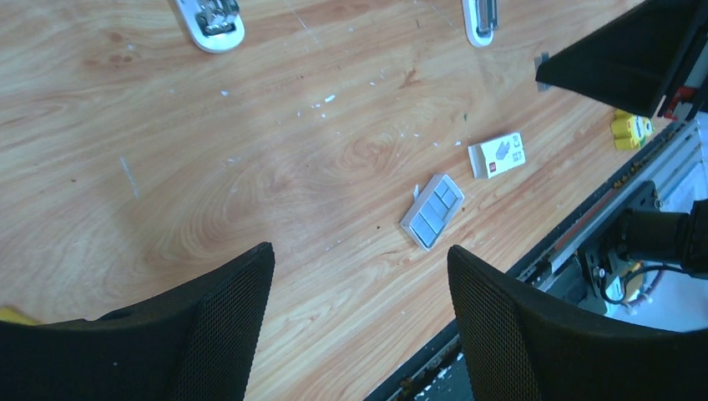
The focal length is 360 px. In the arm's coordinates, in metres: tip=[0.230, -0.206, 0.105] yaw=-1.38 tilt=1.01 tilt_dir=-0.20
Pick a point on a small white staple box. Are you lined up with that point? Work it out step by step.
Small white staple box: at (498, 154)
Spot straight below the gripper: (281, 235)
Error right in the picture: about 0.188 m
Error up in the picture: about 0.069 m
Picture right, in the arm's axes = (cos(yaw), sin(yaw)) = (cos(-1.38), sin(-1.38)) = (0.190, -0.982)
Picture up, in the arm's axes = (-sin(yaw), cos(yaw)) = (0.982, 0.190)
Move = error right * picture right + error up * picture up = 0.188 * (0.190, -0.982) + 0.069 * (0.982, 0.190) = (0.103, -0.172) m
New position = tip + move = (0.230, -0.206) + (0.103, -0.172) = (0.333, -0.378) m
Length of the move = sqrt(0.103^2 + (-0.172)^2) = 0.200 m
Lined up (within 0.02 m)? 0.200 >= 0.02, so no
